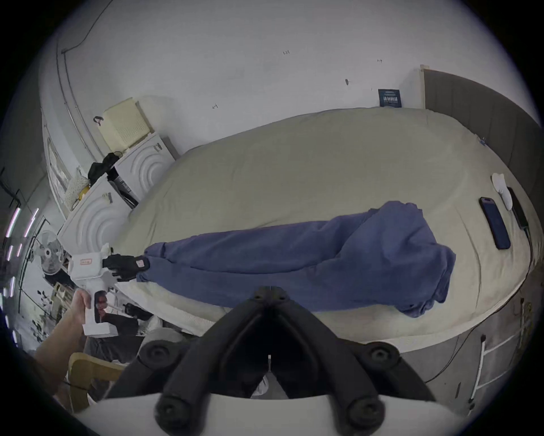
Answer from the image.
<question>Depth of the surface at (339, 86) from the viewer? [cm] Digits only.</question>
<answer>77.3</answer>
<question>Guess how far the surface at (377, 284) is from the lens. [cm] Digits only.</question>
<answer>15.6</answer>
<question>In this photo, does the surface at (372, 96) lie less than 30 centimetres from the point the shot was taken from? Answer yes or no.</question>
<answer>No.</answer>
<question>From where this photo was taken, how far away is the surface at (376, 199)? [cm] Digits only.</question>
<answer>28.7</answer>
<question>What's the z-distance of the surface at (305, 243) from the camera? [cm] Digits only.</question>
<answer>24.5</answer>
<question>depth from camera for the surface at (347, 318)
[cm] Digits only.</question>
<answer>17.8</answer>
